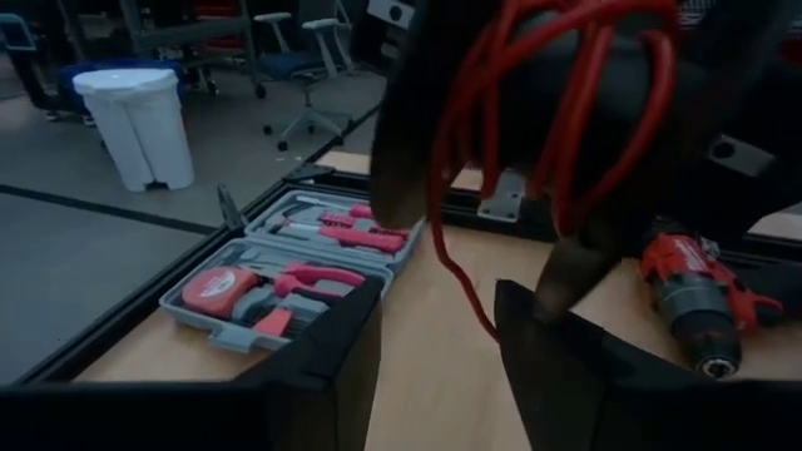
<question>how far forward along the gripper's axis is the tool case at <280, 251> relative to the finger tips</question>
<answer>Around 33 centimeters</answer>
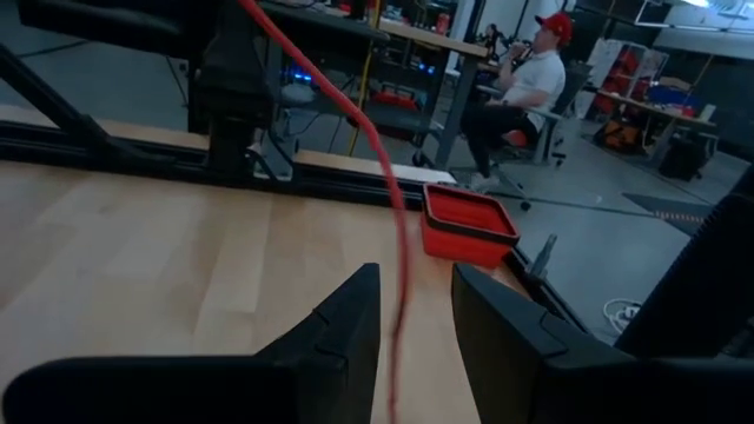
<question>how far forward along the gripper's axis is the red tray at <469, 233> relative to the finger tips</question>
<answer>Around 31 centimeters</answer>
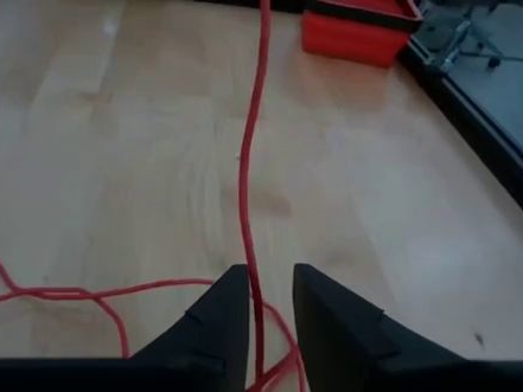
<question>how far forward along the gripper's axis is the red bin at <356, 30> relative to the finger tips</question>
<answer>Around 31 centimeters</answer>
